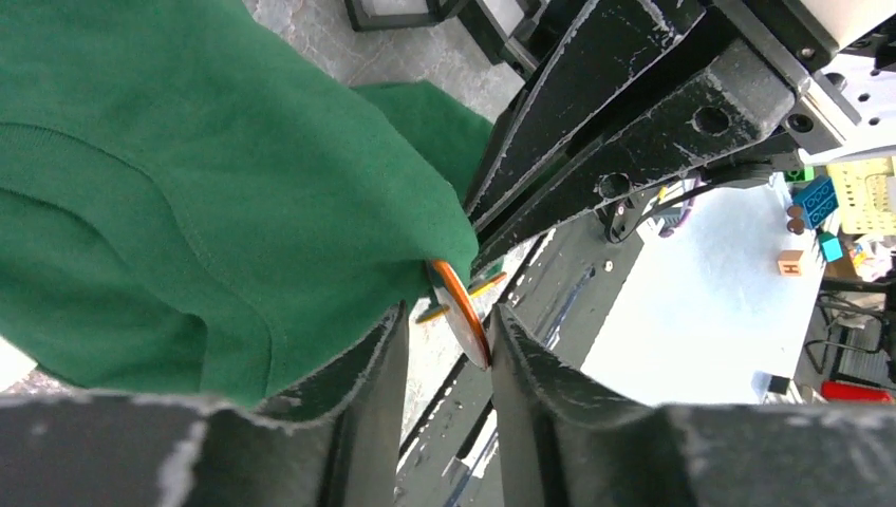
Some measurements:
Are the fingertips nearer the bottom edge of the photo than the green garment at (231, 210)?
Yes.
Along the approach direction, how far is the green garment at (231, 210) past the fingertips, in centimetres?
3.0 cm forward.
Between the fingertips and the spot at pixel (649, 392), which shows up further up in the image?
In the image, the fingertips appear further up.
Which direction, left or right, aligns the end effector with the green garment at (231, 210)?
Left, as far as I can tell.
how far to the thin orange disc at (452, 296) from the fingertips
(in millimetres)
It's 14 mm.
